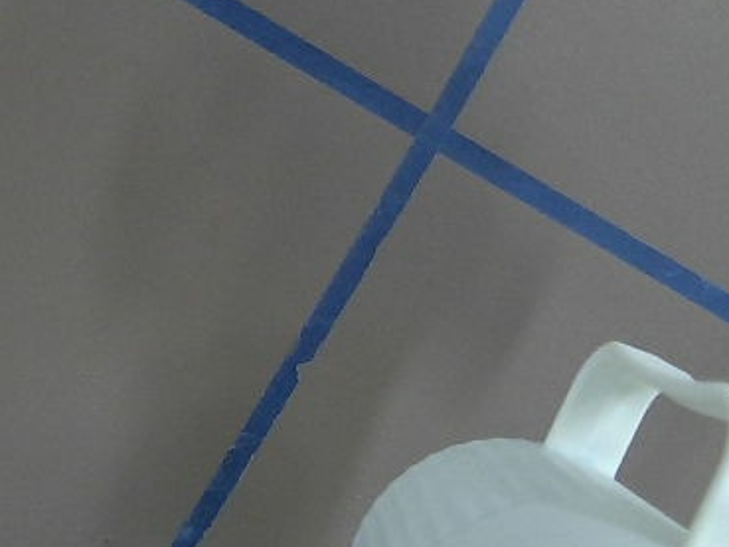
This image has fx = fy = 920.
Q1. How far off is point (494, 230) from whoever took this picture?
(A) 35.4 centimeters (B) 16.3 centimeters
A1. A

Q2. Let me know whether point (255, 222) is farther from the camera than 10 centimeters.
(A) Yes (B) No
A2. A

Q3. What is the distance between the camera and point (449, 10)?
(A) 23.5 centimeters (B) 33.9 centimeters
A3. B

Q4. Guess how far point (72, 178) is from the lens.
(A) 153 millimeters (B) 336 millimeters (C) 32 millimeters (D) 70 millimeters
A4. B

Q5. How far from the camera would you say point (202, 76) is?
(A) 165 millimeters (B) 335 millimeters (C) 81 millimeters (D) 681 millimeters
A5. B

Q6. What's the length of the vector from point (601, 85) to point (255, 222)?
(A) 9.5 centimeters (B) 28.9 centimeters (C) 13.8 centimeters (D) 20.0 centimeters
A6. C

